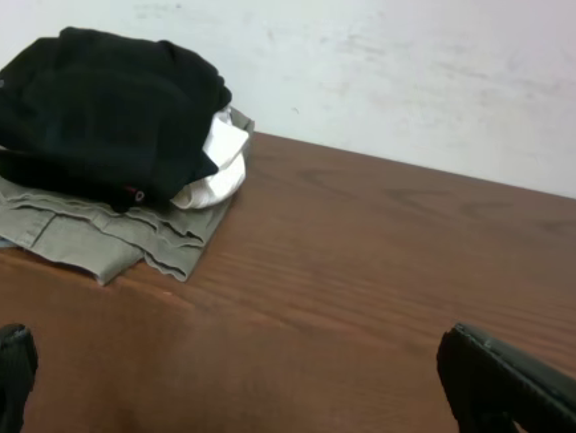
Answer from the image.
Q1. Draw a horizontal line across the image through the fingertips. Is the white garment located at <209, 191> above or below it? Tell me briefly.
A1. In the image, the white garment located at <209, 191> is above the fingertips.

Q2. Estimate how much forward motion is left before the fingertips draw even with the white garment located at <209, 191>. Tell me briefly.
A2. 26.8 cm ahead.

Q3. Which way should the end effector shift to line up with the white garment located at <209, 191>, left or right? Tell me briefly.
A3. Left, that's it.

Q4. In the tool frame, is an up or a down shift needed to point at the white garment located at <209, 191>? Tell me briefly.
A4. Shift down.

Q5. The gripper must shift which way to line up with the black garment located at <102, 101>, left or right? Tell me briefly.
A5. I'd say left.

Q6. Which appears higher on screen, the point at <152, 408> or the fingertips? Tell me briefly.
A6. In the picture, the fingertips appear higher than the point at <152, 408>.

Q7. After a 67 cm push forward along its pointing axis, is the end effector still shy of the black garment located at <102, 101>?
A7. no

